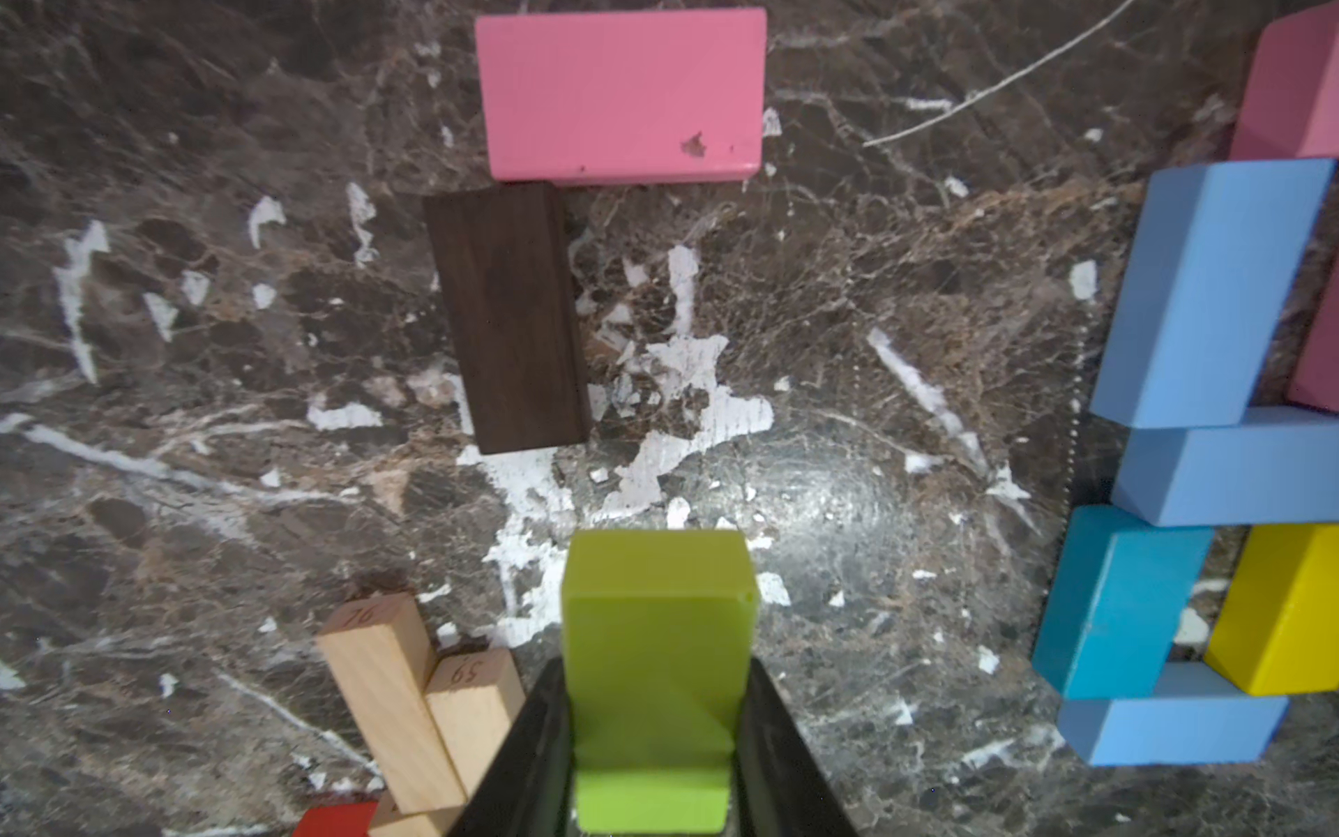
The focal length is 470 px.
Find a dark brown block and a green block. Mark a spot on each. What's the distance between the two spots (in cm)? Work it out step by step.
Dark brown block: pixel (506, 320), depth ≈ 11.3 cm
Green block: pixel (655, 616), depth ≈ 7.2 cm
Difference in the image plane ≈ 6.2 cm
Depth difference = 11.3 − 7.2 = 4.1 cm
Total distance = √(difference in the image plane² + depth difference²) = √(6.2² + 4.1²) = 7.4 cm
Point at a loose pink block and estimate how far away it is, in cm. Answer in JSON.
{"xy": [623, 94], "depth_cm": 10.0}
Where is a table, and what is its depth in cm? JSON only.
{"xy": [905, 303], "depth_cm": 12.9}
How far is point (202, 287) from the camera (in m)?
0.125
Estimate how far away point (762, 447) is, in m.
0.141
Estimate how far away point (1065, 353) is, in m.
0.134
